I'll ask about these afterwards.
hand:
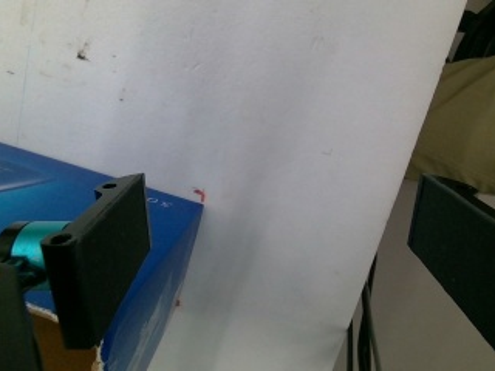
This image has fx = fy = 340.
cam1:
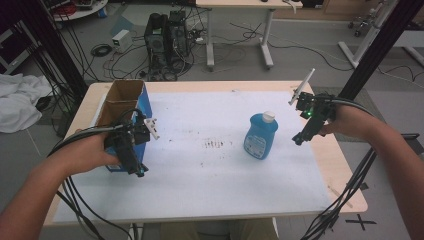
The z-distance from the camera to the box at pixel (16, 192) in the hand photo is 19.2 cm.
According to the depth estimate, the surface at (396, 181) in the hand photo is 25.2 cm from the camera.
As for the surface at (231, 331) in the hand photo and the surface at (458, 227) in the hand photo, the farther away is the surface at (231, 331) in the hand photo.
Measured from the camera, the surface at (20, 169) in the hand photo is 22.8 cm away.
